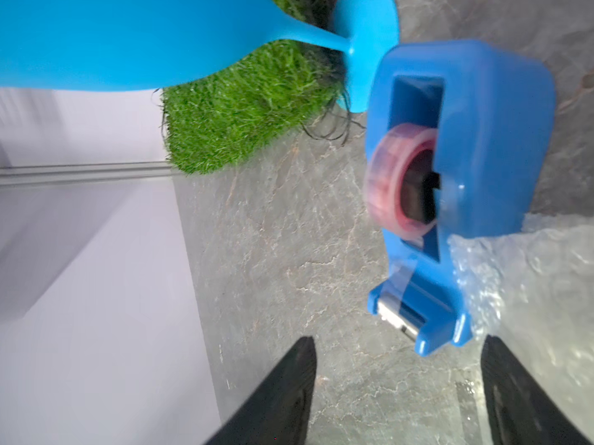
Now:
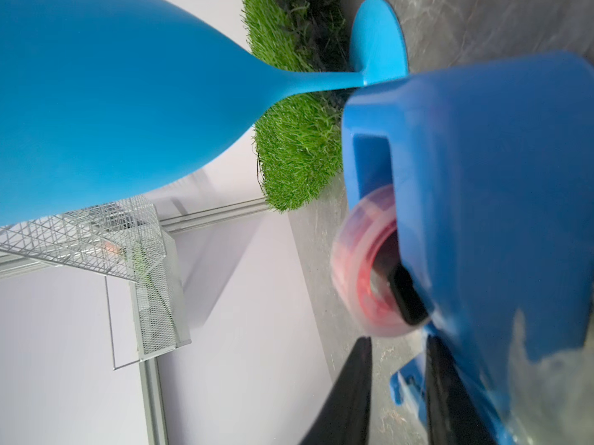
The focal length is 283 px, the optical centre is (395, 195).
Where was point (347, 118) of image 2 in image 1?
[390, 62]
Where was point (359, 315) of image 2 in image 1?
[389, 211]
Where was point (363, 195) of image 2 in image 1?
[391, 126]
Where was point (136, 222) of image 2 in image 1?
out of view
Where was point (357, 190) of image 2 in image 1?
[386, 121]
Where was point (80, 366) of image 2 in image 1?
out of view
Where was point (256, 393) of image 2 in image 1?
[102, 402]
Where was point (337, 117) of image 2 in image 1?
[319, 73]
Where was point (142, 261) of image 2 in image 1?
out of view
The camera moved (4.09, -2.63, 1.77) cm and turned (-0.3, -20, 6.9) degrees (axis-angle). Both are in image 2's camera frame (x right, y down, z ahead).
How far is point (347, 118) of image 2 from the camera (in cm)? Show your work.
Match in image 1: (390, 62)
Lens distortion: small, but non-square pixels can throw off triangulation
Estimated depth ≈ 7.9 cm
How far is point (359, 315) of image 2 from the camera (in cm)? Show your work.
Match in image 1: (389, 211)
Lens distortion: small, but non-square pixels can throw off triangulation
Estimated depth ≈ 7.4 cm
